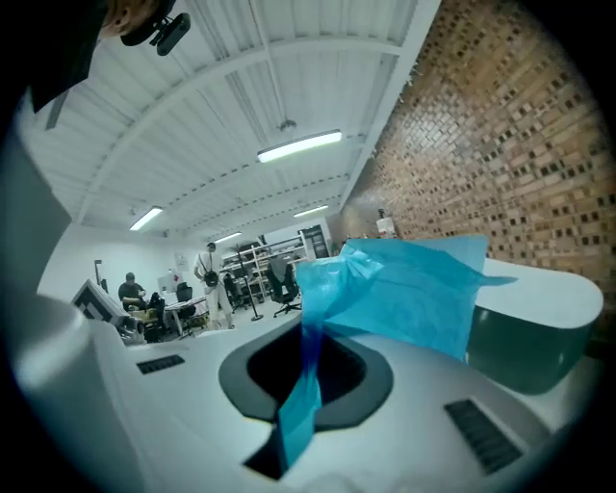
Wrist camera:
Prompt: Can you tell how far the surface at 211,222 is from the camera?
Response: I'd say 3.740 m.

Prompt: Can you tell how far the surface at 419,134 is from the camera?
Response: I'd say 1.029 m.

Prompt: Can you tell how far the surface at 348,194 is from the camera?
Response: I'd say 3.880 m.

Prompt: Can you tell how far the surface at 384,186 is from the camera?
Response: I'd say 2.067 m.

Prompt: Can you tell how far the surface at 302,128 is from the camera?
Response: I'd say 1.788 m.

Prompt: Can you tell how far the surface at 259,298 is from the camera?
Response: I'd say 4.427 m.

